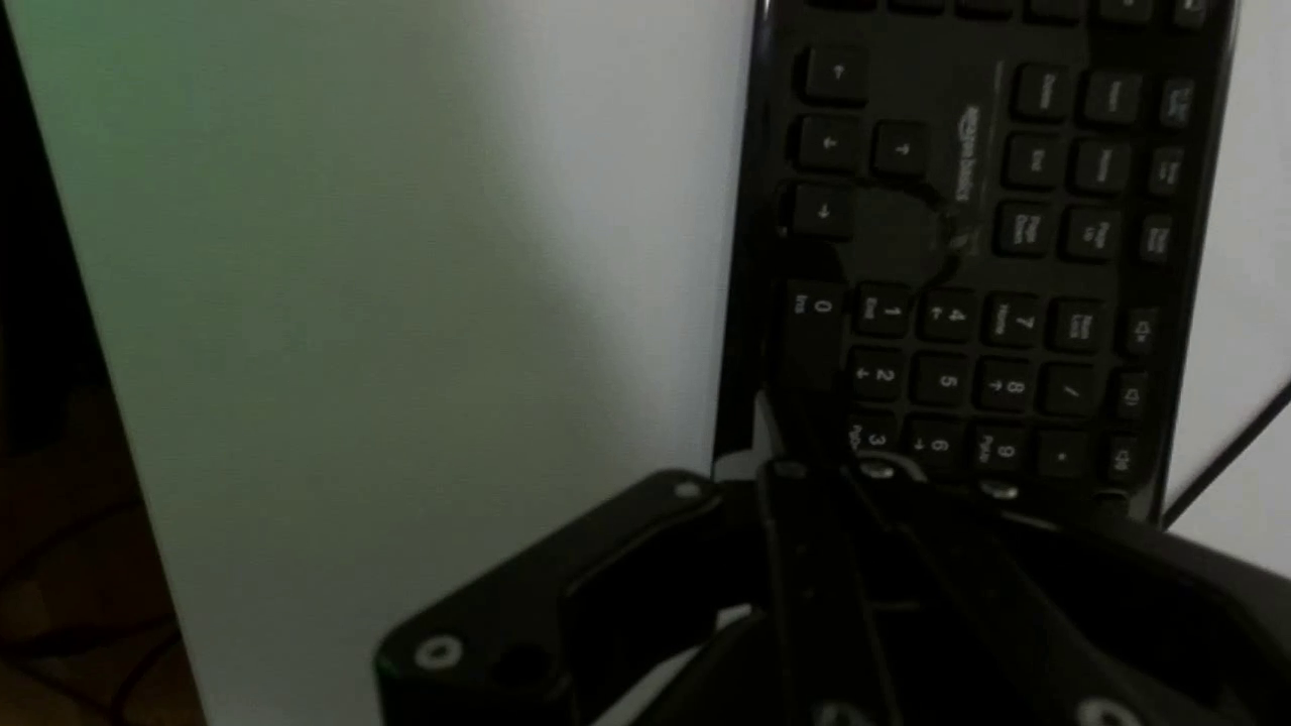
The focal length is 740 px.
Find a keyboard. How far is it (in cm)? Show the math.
Position in the image: (947, 382)
Edge pixels: (739, 195), (1198, 261)
Span in pixels = √((1198 − 739)² + (261 − 195)²) = 464 px
Real span ≈ 13.4 cm
Distance from the camera = focal length × real span / span in pixels = 740 × 13.4 / 464 = 21.4 cm
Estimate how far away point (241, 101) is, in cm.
21.2
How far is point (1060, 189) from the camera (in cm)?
21.4
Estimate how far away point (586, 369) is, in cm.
22.8
